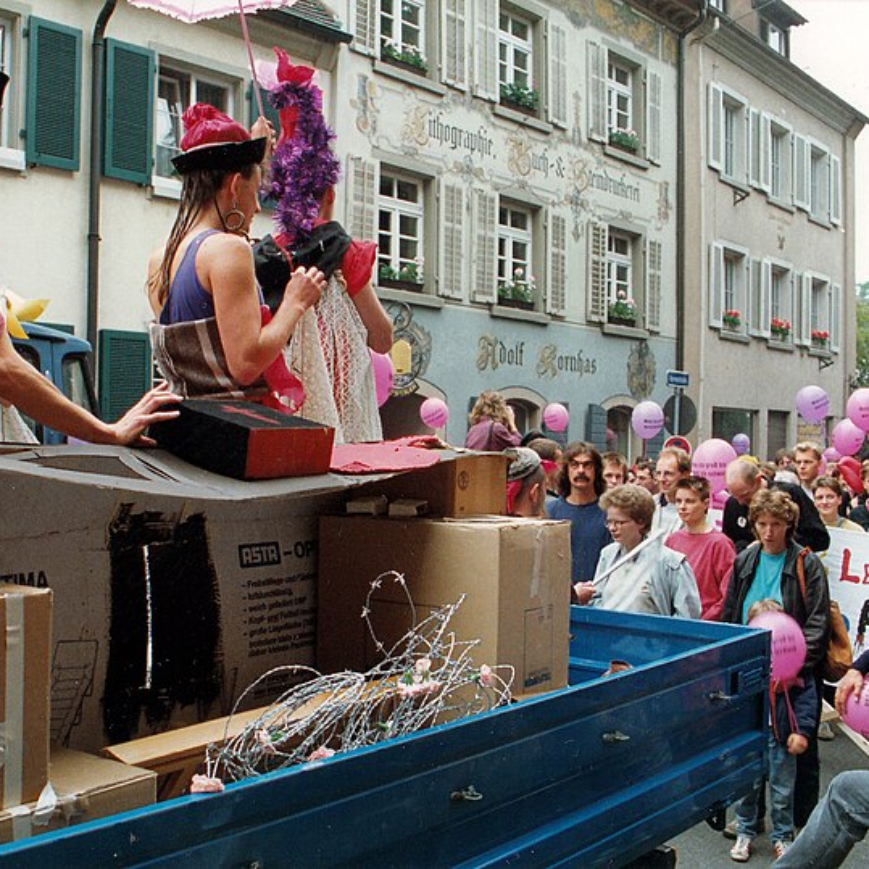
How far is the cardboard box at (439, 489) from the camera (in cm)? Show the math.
Opposite edges: (351, 493), (505, 493)
Physical size ≈ 38.4 cm
Size in pixels = 505 - 351 = 154 px
Focal length ≈ 1120 px
Depth = focal length * physical size / size in pixels = 1120 * 38.4 / 154 = 279.3 cm
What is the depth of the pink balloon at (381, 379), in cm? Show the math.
Opposite edges: (373, 351), (380, 406)
Physical size ≈ 34.0 cm
Size in pixels = sqrt((380 - 373)^2 + (406 - 351)^2) = 55 px
Depth = focal length * physical size / size in pixels = 1120 * 34.0 / 55 = 692.4 cm
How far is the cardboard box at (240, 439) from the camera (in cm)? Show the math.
Opposite edges: (148, 429), (331, 470)
Physical size ≈ 37.7 cm
Size in pixels = sqrt((331 - 148)^2 + (470 - 429)^2) = 188 px
Depth = focal length * physical size / size in pixels = 1120 * 37.7 / 188 = 224.6 cm
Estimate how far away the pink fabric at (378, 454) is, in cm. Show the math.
Opposite edges: (330, 462), (439, 452)
Physical size ≈ 25.4 cm
Size in pixels = sqrt((439 - 330)^2 + (462 - 452)^2) = 109 px
Depth = focal length * physical size / size in pixels = 1120 * 25.4 / 109 = 261.0 cm
